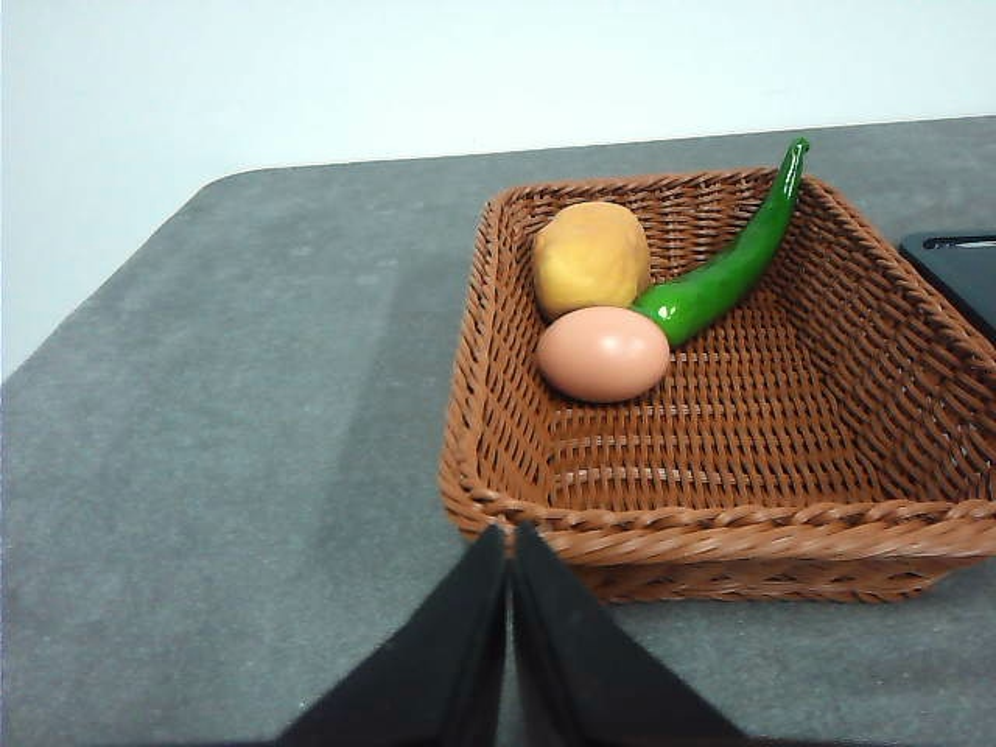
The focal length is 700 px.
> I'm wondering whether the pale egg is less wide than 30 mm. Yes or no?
no
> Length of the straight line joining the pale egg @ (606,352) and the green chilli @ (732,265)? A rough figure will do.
Looks like 111 mm.
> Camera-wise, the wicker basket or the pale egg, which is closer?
The wicker basket is closer.
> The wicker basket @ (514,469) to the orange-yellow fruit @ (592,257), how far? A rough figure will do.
I get 131 mm.
